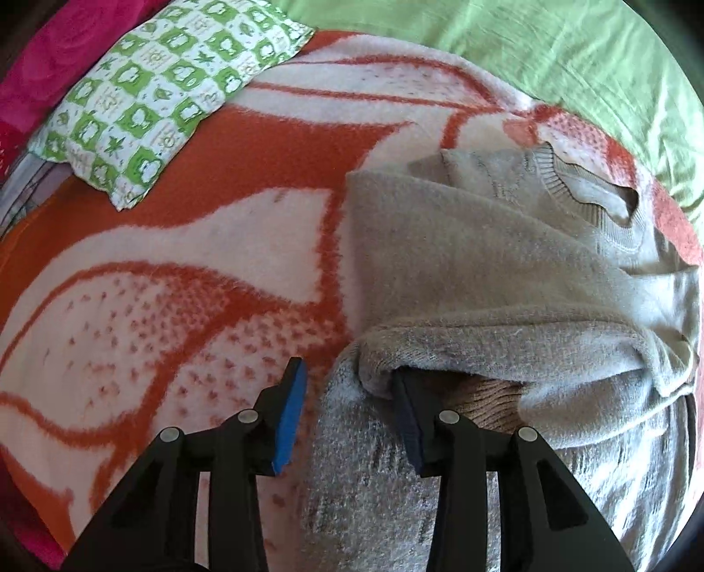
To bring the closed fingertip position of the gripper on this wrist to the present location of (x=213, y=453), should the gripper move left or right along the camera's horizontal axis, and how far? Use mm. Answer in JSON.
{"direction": "left", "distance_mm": 41}

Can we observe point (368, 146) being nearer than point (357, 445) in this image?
No

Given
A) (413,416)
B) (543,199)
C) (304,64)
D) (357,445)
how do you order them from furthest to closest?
1. (304,64)
2. (543,199)
3. (357,445)
4. (413,416)

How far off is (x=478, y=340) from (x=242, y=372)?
119 mm

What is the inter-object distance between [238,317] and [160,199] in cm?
15.5

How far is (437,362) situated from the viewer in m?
0.100

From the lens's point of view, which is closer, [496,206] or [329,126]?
[496,206]

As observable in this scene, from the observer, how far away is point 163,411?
0.408 feet

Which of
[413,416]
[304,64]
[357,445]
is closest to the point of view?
[413,416]

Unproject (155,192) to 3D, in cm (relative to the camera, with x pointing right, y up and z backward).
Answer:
(-18.6, 9.8, -20.2)

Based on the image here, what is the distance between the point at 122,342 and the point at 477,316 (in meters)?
0.218

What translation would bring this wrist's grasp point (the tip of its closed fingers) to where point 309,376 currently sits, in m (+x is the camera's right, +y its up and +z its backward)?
(-0.019, -0.009, -0.006)

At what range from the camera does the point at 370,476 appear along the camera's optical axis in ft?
0.346

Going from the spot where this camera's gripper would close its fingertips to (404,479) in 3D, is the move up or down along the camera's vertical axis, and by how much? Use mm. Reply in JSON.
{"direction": "down", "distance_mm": 53}

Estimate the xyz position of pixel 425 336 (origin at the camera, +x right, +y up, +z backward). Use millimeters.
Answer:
(31, -17, -103)

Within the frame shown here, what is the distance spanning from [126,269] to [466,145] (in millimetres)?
309

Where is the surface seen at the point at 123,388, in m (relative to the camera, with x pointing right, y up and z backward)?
(-0.150, -0.064, -0.127)

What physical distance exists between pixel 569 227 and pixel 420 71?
0.268 meters

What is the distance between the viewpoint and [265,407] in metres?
0.085

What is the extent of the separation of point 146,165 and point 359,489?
0.316 metres

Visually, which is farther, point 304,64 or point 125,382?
point 304,64

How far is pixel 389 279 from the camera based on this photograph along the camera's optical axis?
14.8 cm

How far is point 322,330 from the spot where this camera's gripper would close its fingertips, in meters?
0.026

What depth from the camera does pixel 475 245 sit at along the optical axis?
139mm

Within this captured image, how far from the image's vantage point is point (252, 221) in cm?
17.7

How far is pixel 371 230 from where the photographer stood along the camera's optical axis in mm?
163

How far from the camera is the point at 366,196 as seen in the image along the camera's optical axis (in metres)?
0.172
